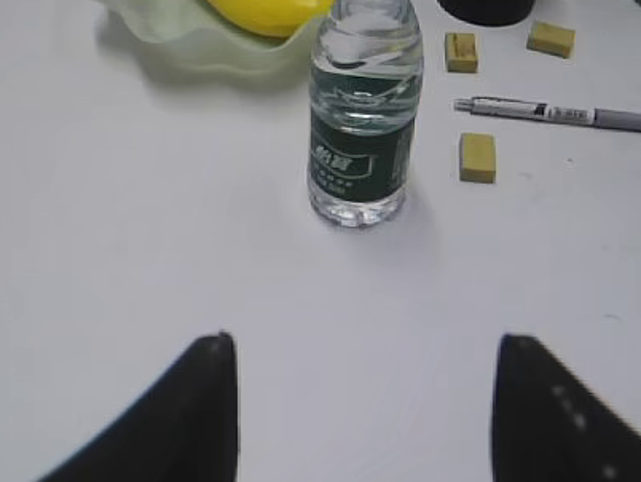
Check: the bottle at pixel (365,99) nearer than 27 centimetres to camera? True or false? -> False.
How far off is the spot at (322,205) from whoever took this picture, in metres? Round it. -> Roughly 0.45 metres.
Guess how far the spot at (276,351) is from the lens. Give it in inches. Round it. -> Roughly 16 inches.
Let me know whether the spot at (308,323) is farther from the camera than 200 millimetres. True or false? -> True.
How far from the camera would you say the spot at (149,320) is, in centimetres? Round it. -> The camera is 41 centimetres from the spot at (149,320).
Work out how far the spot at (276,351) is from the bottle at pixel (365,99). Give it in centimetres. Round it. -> About 13 centimetres, straight-line.
